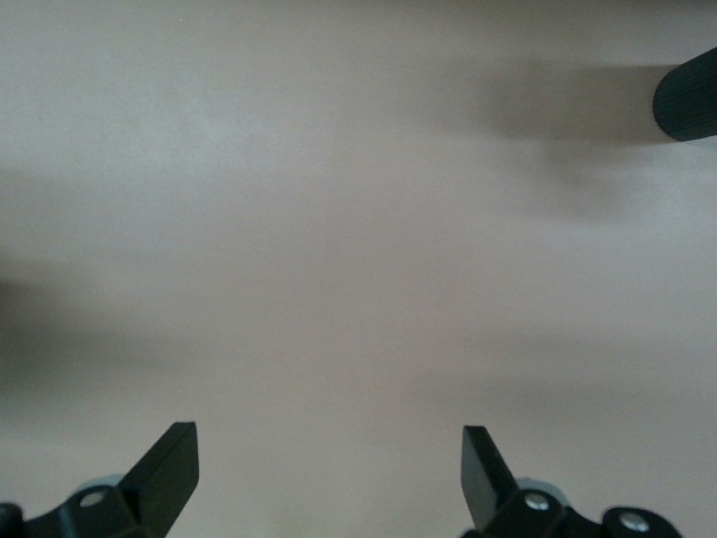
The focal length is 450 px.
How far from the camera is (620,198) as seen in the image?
1.926 ft

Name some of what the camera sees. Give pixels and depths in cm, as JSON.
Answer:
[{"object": "black rounded cylinder", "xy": [698, 103], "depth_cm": 47.5}]

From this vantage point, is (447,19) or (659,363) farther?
(659,363)

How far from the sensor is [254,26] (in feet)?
1.898

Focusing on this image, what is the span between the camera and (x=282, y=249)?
2.021 ft

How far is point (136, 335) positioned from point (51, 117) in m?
0.317

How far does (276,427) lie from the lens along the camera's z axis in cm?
65.2

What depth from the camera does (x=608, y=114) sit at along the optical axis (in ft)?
1.881

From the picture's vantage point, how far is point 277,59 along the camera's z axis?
583 mm

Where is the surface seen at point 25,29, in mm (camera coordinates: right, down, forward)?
(-435, -312, 592)

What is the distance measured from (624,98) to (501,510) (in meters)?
0.622

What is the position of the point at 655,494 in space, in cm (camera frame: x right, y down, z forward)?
(43.1, 32.7, 63.9)

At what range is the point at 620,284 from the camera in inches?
23.70

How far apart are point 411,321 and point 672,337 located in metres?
0.359

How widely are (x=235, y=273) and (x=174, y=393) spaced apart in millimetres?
202

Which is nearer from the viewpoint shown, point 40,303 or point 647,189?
point 647,189

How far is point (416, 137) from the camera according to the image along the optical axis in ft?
1.930

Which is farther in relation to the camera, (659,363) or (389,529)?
(389,529)
